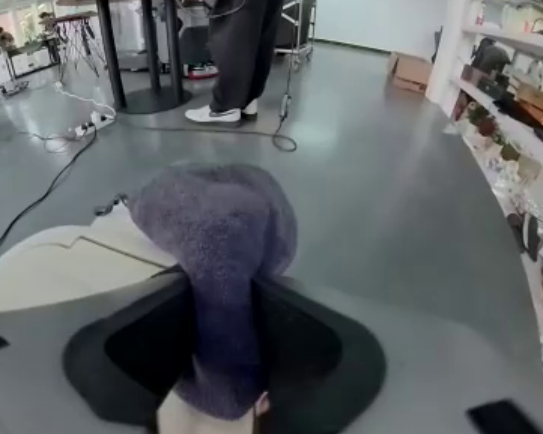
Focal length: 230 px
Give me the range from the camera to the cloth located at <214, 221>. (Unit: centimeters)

Approx. 10.1 cm

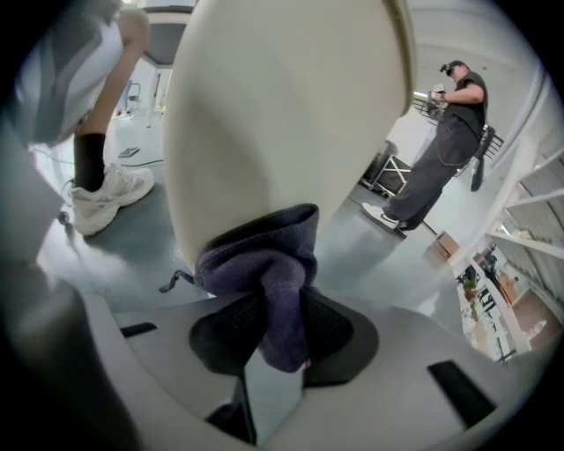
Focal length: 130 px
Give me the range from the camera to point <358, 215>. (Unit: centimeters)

Approx. 82.7 cm

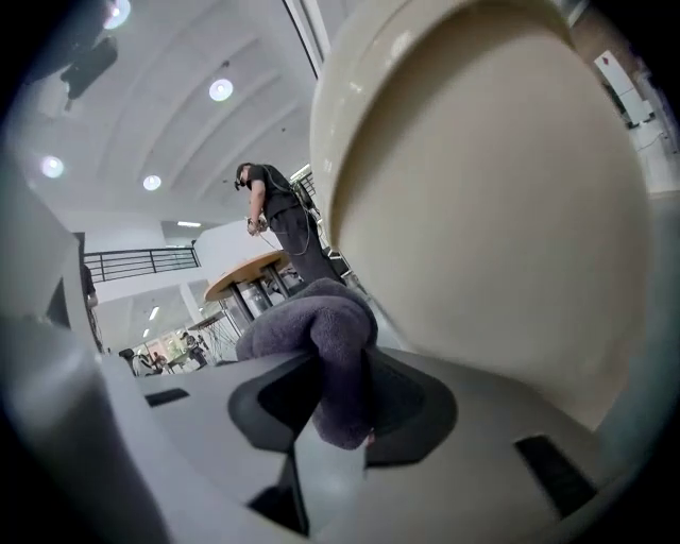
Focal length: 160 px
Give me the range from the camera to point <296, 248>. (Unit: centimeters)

Approx. 117.6 cm

